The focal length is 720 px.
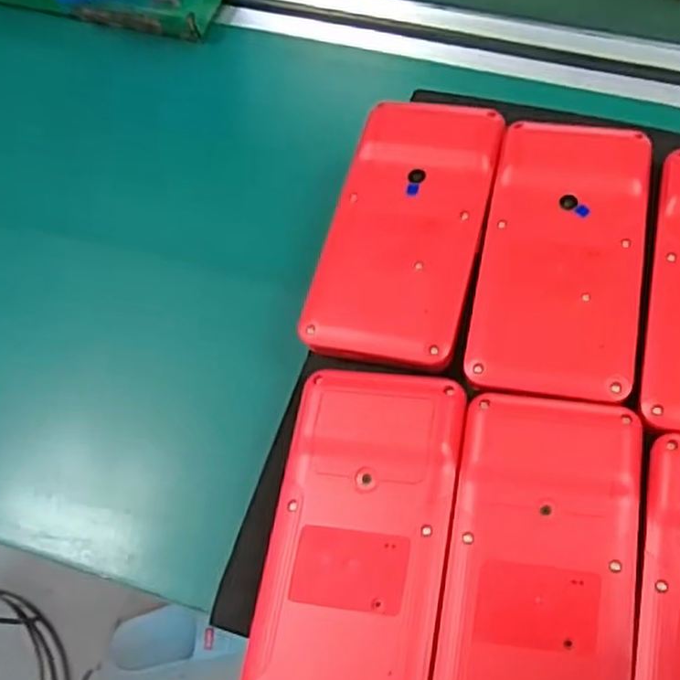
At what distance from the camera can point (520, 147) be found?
29.4 cm

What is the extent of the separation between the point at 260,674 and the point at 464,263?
0.165m

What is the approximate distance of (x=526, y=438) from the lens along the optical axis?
244mm

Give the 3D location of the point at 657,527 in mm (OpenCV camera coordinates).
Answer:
(108, 63, 224)

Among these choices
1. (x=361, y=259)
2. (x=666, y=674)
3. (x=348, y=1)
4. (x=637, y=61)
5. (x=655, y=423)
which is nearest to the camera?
(x=666, y=674)

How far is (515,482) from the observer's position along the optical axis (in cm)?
24.0

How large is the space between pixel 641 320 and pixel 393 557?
0.125 metres

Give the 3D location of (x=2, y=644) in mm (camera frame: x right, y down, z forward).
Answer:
(-509, 482, 1216)

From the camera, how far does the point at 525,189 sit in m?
0.287

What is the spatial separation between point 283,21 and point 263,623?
1.110 ft

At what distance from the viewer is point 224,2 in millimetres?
445

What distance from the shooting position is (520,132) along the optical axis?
0.297 metres

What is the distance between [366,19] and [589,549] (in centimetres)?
33.8

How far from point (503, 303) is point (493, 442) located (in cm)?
5.6

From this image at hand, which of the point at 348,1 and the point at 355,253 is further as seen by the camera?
the point at 348,1

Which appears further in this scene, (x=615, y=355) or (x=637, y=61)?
(x=637, y=61)

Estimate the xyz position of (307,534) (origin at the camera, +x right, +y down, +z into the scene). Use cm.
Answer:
(-0.8, 6.8, 25.5)

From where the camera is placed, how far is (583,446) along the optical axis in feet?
0.781

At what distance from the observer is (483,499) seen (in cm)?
24.2

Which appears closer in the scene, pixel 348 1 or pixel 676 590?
pixel 676 590

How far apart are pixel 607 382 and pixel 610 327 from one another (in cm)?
2.2

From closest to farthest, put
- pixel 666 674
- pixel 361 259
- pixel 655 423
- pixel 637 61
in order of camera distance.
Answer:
pixel 666 674, pixel 655 423, pixel 361 259, pixel 637 61

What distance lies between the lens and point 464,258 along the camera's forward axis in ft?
0.931
